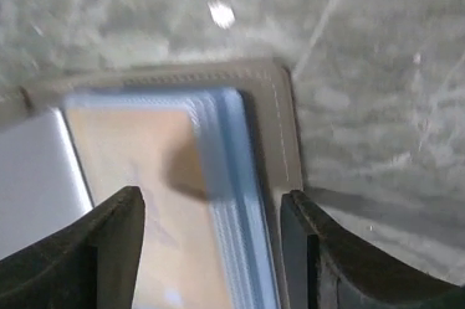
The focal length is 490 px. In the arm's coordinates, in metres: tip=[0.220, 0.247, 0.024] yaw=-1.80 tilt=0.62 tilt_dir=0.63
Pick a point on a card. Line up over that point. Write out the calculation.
Card: pixel (153, 216)
Spot straight below the gripper: (229, 183)
Error right in the image: about -0.030 m
Error up in the image: about -0.024 m
Image right, in the arm's axes = (cos(yaw), sin(yaw)) = (cos(-1.80), sin(-1.80)) = (-0.227, -0.974)
Image up, in the arm's axes = (-sin(yaw), cos(yaw)) = (0.974, -0.227)
Move = error right * image right + error up * image up = -0.030 * (-0.227, -0.974) + (-0.024) * (0.974, -0.227) = (-0.017, 0.035) m
Target = tip + move = (0.220, 0.247) + (-0.017, 0.035) = (0.203, 0.282) m
Distance to move = sqrt((-0.017)^2 + 0.035^2) = 0.039 m
Lined up before the move (within 0.02 m)? 0.039 >= 0.02, so no
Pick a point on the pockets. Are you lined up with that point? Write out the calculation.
Pockets: pixel (240, 204)
Spot straight below the gripper: (229, 183)
Error right in the image: about 0.003 m
Error up in the image: about -0.009 m
Image right, in the arm's axes = (cos(yaw), sin(yaw)) = (cos(-1.80), sin(-1.80)) = (-0.227, -0.974)
Image up, in the arm's axes = (-sin(yaw), cos(yaw)) = (0.974, -0.227)
Move = error right * image right + error up * image up = 0.003 * (-0.227, -0.974) + (-0.009) * (0.974, -0.227) = (-0.009, -0.001) m
Target = tip + move = (0.220, 0.247) + (-0.009, -0.001) = (0.211, 0.246) m
Distance to move = sqrt((-0.009)^2 + (-0.001)^2) = 0.009 m
Lined up (within 0.02 m)? 0.009 < 0.02, so yes
